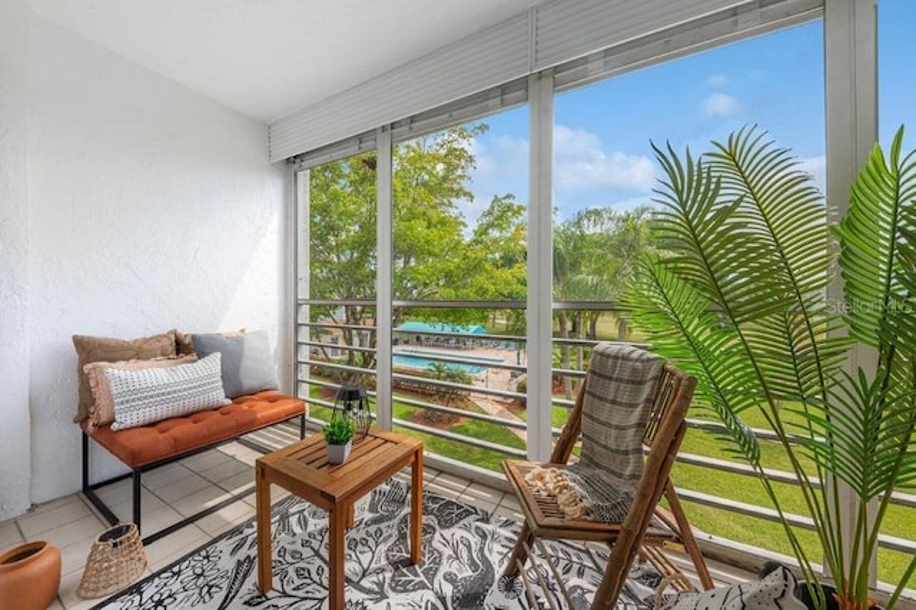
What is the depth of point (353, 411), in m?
1.697
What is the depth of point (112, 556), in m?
1.449
